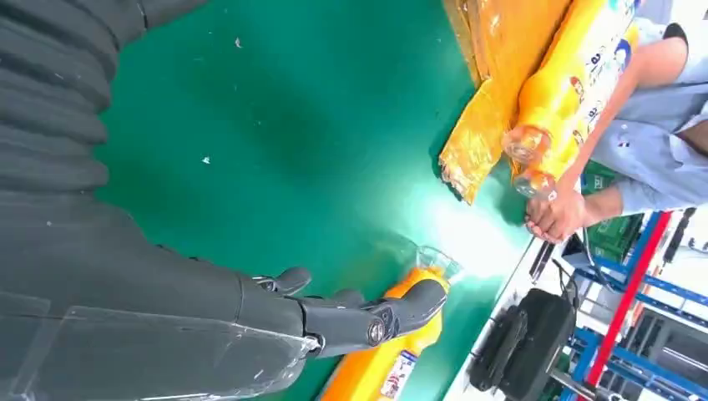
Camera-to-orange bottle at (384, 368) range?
36.6 cm
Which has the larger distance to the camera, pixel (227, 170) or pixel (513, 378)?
Pixel (513, 378)
